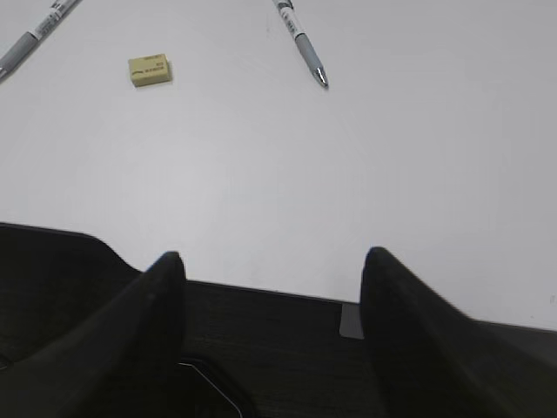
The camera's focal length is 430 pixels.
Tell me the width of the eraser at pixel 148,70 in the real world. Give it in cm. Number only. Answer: 3.1
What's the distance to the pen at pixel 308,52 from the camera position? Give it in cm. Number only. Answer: 37.6
